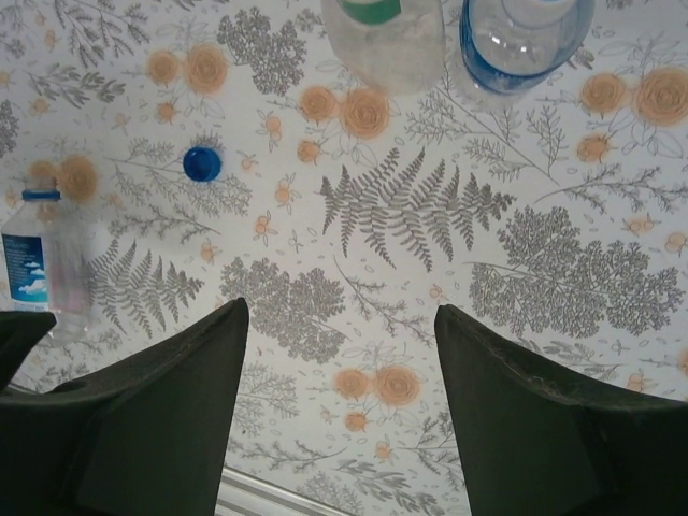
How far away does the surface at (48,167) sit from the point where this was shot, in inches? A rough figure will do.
It's roughly 17 in from the lens.
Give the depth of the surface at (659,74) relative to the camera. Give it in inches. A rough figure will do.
It's roughly 12 in from the lens.
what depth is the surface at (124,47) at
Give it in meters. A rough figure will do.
About 0.38 m.
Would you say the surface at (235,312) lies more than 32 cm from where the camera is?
no
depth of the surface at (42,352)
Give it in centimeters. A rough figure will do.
47 cm from the camera.
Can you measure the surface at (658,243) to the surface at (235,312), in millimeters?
Approximately 327 mm.
